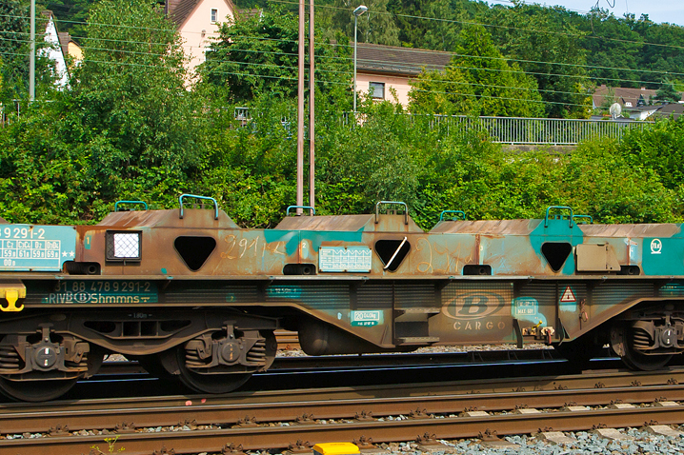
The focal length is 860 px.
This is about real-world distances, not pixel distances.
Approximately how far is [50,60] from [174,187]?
11.0m

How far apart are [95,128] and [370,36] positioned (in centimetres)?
5201

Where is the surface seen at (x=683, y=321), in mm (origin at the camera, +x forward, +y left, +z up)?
(12704, -5104, -1402)

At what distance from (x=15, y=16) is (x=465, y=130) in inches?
1536

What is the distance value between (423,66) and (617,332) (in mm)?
39328

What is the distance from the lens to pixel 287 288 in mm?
10702

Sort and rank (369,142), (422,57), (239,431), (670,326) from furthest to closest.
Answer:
1. (422,57)
2. (369,142)
3. (670,326)
4. (239,431)

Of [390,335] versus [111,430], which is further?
[390,335]

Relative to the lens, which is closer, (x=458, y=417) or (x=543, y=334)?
(x=458, y=417)

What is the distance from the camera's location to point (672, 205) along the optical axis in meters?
28.0

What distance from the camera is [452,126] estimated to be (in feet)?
97.1

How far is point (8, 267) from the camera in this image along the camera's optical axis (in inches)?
376

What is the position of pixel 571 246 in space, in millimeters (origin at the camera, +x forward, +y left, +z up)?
(11839, -3173, -256)

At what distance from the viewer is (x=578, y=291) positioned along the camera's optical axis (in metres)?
12.1

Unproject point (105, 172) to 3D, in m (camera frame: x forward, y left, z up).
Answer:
(23.64, 6.36, 1.48)

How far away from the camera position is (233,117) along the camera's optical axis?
2718 cm

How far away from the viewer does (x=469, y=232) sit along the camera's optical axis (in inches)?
481

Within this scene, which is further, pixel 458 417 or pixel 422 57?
pixel 422 57

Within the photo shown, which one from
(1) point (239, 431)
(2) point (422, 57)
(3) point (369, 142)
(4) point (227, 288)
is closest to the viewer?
(1) point (239, 431)

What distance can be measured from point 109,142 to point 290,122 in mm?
5940

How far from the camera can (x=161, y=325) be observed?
10.6 meters

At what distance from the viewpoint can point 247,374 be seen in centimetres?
1076

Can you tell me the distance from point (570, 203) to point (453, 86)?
1958cm
